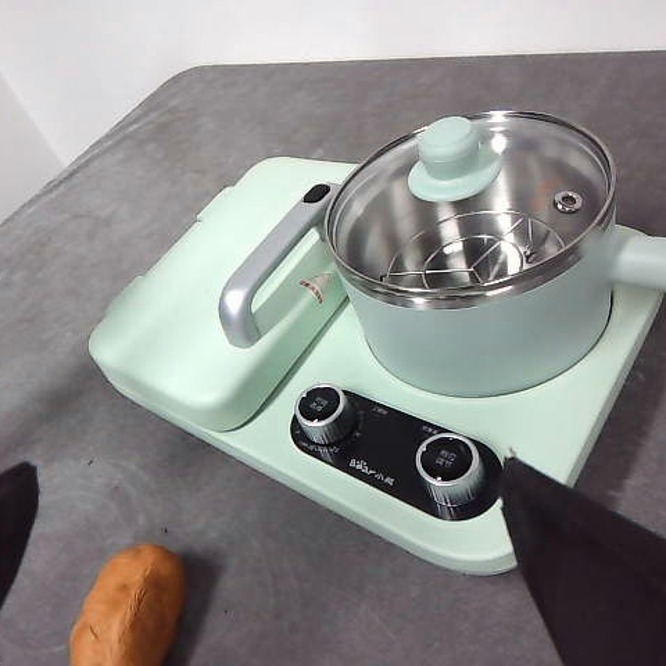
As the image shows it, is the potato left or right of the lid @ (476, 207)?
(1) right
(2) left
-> 2
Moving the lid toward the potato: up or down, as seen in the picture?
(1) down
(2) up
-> 1
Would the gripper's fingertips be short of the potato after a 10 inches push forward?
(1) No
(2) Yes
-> 1
